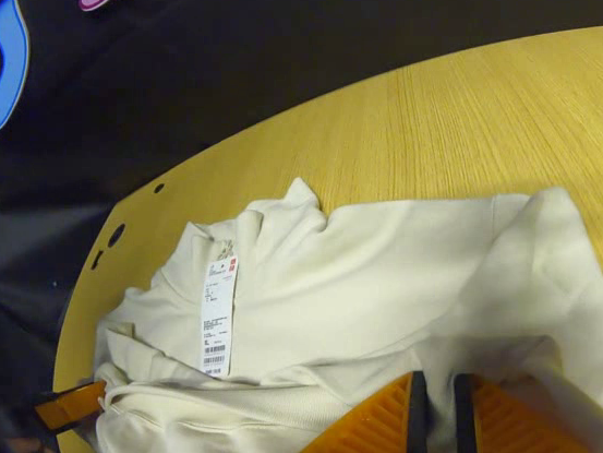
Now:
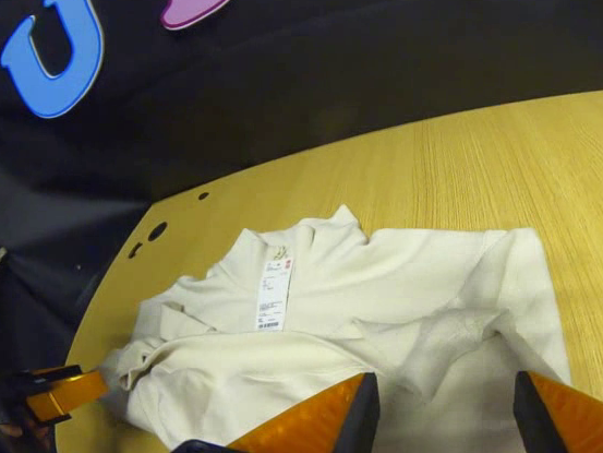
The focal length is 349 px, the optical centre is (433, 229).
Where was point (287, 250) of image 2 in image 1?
[232, 246]
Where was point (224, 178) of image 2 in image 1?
[181, 164]
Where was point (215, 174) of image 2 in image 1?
[173, 161]
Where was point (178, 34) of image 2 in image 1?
[97, 14]
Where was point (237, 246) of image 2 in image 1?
[180, 245]
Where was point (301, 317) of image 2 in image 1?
[251, 336]
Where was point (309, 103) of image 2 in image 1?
[258, 63]
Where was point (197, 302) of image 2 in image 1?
[146, 319]
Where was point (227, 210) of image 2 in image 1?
[181, 201]
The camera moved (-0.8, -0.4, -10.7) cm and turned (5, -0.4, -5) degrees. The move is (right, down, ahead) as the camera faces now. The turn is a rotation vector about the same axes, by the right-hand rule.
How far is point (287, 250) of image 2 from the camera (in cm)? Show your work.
Same point in image 1: (232, 246)
Lens distortion: too large to triangulate
Depth ≈ 38.5 cm
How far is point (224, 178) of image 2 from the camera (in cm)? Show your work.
Same point in image 1: (181, 164)
Lens distortion: too large to triangulate
Depth ≈ 61.4 cm
